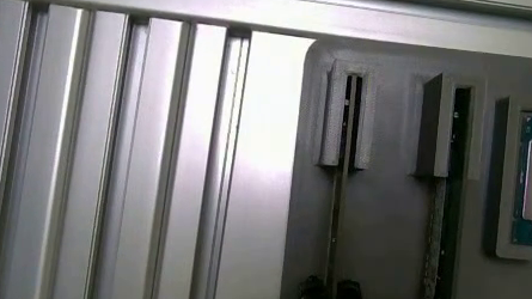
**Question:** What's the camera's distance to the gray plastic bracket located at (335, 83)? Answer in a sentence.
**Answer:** It's roughly 15.7 cm from the lens.

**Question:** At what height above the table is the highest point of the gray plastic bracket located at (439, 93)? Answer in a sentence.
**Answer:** Its top is 3.1 cm up.

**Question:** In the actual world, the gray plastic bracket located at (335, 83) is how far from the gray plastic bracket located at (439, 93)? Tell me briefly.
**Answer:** Straight line: 3.5 cm.

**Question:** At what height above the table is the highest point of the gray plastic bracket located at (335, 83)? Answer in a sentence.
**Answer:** Its top is 3.0 cm up.

